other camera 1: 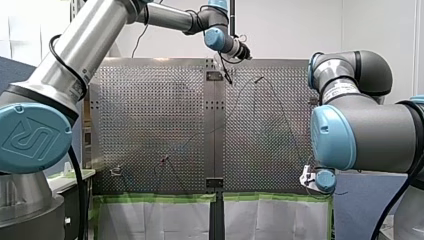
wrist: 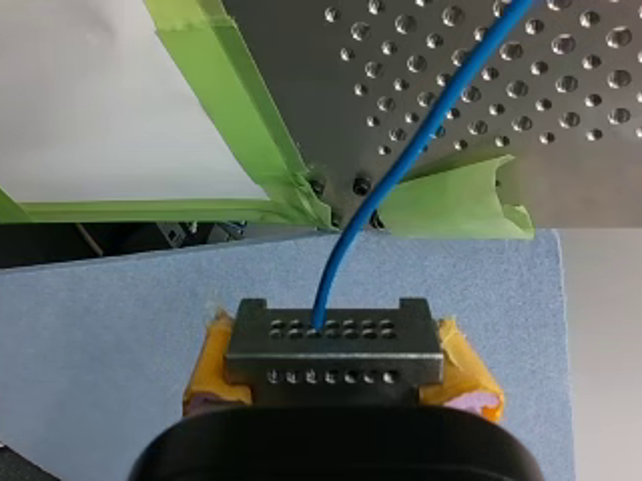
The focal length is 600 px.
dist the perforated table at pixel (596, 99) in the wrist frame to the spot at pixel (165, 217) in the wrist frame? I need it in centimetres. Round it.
approx. 31 centimeters
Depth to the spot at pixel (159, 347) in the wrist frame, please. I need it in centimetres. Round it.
approx. 51 centimeters
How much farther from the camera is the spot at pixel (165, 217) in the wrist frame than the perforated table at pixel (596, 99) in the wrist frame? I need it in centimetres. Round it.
approx. 19 centimeters
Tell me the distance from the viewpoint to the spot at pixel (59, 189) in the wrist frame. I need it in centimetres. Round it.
approx. 46 centimeters
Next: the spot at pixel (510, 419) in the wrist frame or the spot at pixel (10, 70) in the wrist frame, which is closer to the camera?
the spot at pixel (10, 70) in the wrist frame
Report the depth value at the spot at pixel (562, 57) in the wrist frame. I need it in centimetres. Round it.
approx. 25 centimeters
